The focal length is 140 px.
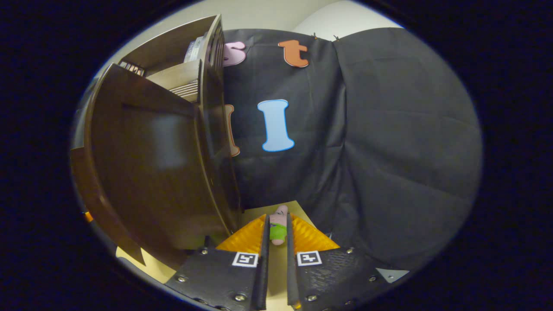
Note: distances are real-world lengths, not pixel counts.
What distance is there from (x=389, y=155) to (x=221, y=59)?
95.1cm

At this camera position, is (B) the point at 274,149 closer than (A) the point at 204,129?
No

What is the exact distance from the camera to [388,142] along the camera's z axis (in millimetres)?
491

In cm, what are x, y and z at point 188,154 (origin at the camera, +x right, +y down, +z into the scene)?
(-18.1, -1.0, 23.8)

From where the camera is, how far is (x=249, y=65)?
558 mm

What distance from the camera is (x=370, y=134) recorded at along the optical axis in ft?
1.930

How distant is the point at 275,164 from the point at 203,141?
18.26 inches

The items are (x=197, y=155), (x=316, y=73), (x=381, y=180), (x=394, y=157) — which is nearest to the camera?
(x=197, y=155)

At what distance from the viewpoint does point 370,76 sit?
0.477 metres

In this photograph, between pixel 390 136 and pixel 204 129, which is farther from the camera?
pixel 390 136

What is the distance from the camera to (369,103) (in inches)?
21.68

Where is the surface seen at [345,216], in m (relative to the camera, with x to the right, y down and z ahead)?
(0.488, 0.462, 0.829)

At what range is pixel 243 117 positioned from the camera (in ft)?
2.030

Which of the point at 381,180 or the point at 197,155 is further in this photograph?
the point at 381,180

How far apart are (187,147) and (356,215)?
0.994 metres

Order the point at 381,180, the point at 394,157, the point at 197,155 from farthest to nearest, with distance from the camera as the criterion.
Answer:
1. the point at 381,180
2. the point at 394,157
3. the point at 197,155

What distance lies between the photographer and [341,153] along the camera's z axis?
79.3cm

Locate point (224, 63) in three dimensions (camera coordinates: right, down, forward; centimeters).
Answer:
(-27.5, -56.3, 51.6)

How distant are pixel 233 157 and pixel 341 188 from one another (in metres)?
0.715

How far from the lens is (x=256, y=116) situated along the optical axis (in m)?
0.633

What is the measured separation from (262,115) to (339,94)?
50.0 cm

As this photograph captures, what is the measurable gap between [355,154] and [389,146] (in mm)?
237

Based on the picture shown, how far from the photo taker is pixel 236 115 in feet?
1.995
